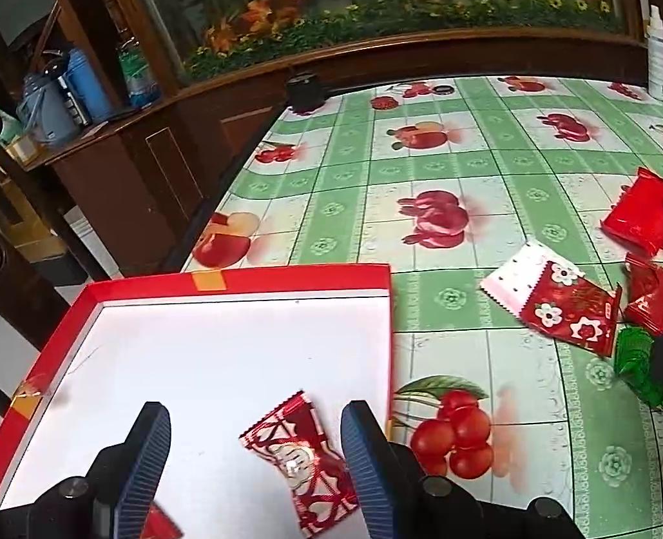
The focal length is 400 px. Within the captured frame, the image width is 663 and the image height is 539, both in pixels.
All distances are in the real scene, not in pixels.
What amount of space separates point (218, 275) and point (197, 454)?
134 millimetres

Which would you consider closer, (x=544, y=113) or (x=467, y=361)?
(x=467, y=361)

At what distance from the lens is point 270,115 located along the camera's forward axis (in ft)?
2.20

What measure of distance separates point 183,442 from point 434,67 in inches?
52.59

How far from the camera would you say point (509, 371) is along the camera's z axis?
21.7cm

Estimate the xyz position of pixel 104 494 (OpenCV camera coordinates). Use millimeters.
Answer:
(-45, 47, 62)

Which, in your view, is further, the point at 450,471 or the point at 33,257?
the point at 33,257

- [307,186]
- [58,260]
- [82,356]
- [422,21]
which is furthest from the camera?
[58,260]

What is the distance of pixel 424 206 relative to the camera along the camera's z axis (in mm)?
359

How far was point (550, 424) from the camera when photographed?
0.603 ft

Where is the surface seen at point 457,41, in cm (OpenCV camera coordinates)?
(44.9, -75.2, 112.2)

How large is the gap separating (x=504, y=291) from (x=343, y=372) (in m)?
0.12

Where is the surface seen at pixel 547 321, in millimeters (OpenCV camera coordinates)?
(141, 29, 227)

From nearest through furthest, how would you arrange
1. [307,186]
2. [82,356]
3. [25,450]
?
[25,450] < [82,356] < [307,186]

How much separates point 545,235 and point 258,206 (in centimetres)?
29.2

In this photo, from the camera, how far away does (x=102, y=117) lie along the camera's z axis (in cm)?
138.2

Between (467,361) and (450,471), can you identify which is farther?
(467,361)

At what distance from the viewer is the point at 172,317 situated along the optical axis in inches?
11.59

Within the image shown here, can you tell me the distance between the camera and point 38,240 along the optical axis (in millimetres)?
1750

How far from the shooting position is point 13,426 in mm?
205

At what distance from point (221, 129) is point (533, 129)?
1231 mm

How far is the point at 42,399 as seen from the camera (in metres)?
0.24

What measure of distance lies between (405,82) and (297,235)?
0.46 m
